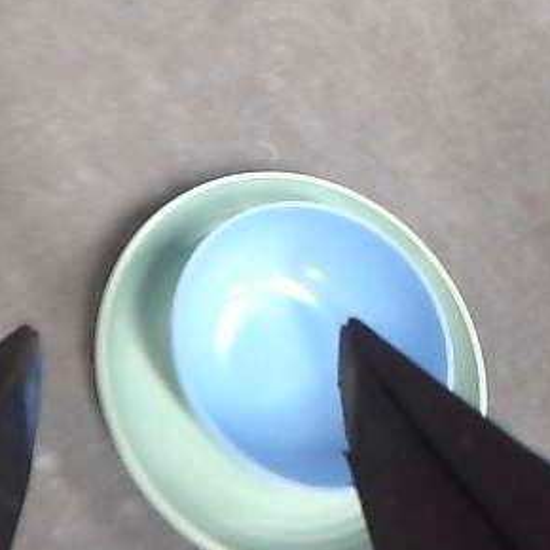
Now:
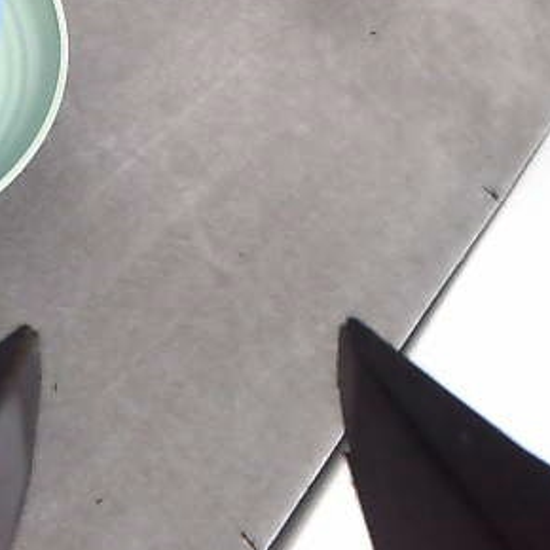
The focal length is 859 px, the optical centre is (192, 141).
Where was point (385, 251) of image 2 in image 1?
out of view
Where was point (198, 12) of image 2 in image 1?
hidden
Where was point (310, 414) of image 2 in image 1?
out of view
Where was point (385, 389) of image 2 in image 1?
on the gripper
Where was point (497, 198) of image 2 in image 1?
out of view
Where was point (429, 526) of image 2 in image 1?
on the gripper
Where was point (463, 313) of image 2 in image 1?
out of view
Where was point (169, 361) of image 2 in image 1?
out of view
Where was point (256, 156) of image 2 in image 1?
out of view
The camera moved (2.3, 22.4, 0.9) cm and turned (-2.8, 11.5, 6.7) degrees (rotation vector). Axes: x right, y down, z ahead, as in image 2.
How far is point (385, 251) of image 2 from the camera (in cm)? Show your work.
Match in image 1: out of view, so can't triangulate
Depth: about 41.0 cm
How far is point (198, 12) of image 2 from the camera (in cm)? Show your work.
Match in image 1: hidden, so can't triangulate
Depth: about 43.5 cm
